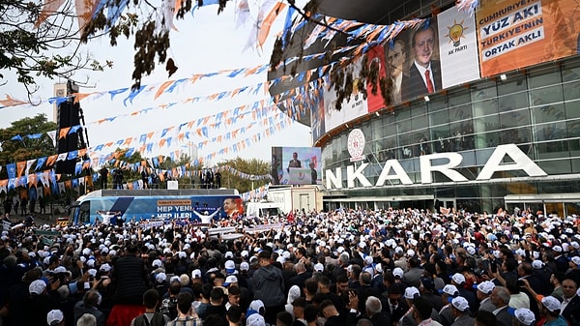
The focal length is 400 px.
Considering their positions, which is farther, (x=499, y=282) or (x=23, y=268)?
(x=23, y=268)

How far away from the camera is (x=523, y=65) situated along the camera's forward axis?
71.3 ft

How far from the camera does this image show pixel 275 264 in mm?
7102

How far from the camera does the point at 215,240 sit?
11562mm

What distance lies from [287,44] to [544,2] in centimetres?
2216

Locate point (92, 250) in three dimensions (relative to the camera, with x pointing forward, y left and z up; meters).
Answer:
(10.48, 5.19, -2.28)

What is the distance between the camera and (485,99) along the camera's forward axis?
81.3ft

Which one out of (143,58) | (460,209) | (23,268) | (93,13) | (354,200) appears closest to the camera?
(143,58)

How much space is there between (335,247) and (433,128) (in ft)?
65.8

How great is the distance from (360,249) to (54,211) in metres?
40.6

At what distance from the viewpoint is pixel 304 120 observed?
188 ft

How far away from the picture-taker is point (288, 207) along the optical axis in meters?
42.1

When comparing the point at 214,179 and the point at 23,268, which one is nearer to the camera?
the point at 23,268

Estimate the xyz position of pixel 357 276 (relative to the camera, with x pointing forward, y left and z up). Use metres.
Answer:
(6.47, -1.09, -1.83)

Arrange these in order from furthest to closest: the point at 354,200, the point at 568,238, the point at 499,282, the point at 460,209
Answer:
the point at 354,200 > the point at 460,209 > the point at 568,238 > the point at 499,282

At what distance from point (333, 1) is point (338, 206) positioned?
20.6m

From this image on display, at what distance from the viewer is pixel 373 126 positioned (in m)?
33.4

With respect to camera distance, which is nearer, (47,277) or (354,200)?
(47,277)

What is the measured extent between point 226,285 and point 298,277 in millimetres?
1215

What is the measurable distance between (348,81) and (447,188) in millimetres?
24893

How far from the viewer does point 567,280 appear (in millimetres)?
5129

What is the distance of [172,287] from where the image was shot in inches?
226

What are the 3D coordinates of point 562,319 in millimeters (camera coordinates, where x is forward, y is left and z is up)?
(4195, -2860, -1646)
